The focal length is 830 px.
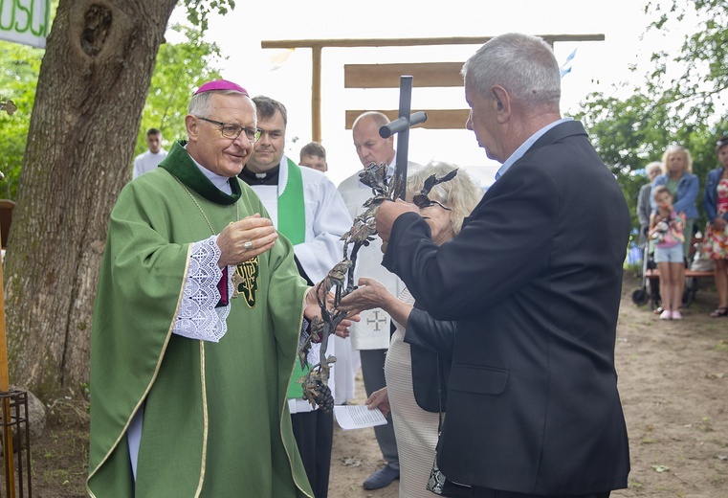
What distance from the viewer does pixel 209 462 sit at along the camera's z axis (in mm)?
3266

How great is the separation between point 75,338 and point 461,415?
4322 millimetres

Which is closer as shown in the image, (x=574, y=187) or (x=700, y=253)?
(x=574, y=187)

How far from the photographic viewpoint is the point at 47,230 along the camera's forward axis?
5938mm

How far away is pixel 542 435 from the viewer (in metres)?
2.30

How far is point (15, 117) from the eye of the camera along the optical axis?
15.2 meters

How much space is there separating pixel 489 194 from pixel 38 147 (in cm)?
453

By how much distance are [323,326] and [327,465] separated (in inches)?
73.9

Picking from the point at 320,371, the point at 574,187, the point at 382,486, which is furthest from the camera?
the point at 382,486

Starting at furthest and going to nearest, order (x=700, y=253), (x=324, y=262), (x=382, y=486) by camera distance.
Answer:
(x=700, y=253) > (x=382, y=486) > (x=324, y=262)

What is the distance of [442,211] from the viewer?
11.4 feet

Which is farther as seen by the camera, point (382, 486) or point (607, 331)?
point (382, 486)

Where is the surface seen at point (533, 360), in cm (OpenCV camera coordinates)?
(47, 31, 230)

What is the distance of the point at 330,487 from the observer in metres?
5.61

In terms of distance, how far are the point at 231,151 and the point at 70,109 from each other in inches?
120

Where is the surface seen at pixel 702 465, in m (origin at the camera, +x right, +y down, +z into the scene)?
(2.49, 1.59, 6.07)

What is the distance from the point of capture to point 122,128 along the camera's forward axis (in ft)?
20.1

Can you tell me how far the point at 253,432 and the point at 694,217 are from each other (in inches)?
377

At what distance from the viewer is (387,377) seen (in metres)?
3.54

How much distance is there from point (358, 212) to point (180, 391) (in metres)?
2.98

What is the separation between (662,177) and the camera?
37.1 feet

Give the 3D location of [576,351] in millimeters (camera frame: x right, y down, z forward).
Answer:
(597, 289, 2322)

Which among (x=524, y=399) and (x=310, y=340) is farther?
(x=310, y=340)
